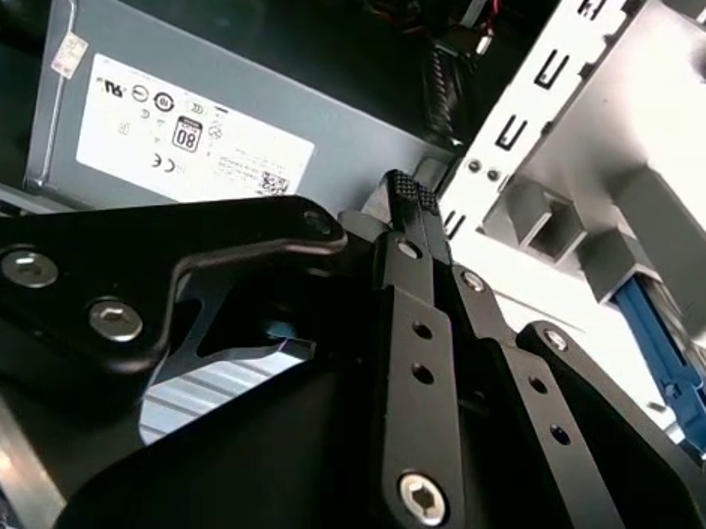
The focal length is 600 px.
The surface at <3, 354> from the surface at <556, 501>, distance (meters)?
About 0.067 m.
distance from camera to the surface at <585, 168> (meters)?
About 0.365 m.
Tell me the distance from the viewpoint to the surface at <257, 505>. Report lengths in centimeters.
About 6.4 cm.
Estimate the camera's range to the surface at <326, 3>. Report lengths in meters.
About 0.290 m.
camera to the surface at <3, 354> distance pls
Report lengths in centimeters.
About 6.9 cm.
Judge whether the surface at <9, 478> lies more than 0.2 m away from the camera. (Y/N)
N.
